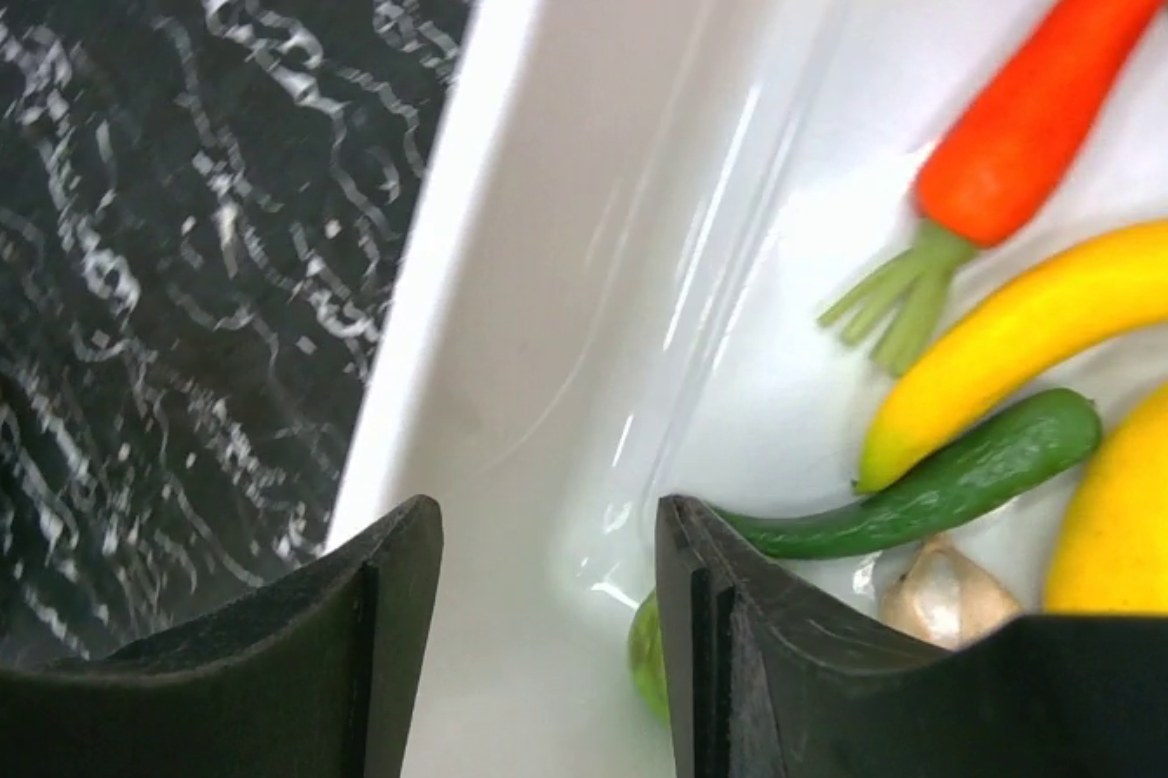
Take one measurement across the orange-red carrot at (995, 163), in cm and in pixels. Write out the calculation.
True span ≈ 3.8 cm
Edge pixels: (950, 128), (1043, 201)
Span in the image = √((1043 − 950)² + (201 − 128)²) = 118 px
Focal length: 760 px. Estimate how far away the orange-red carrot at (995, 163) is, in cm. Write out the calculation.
Distance = focal length × true span / span in the image = 760 × 3.8 / 118 = 24.5 cm
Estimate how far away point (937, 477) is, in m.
0.267
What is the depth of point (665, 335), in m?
0.312
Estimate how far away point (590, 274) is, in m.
0.269
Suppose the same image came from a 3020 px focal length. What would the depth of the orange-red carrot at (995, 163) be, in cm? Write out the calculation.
Distance = focal length × true span / span in the image = 3020 × 3.8 / 118 = 97.3 cm
